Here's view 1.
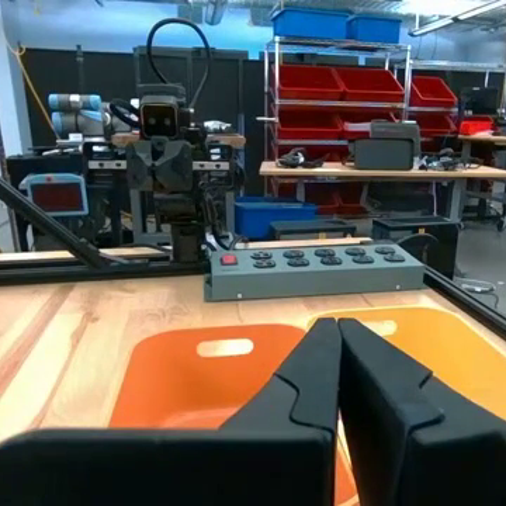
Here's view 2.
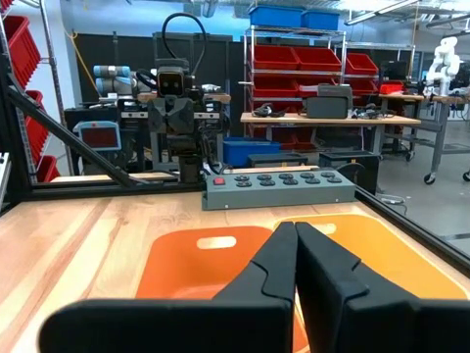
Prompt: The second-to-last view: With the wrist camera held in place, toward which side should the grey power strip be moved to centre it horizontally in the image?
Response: Left

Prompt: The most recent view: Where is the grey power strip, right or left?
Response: Right

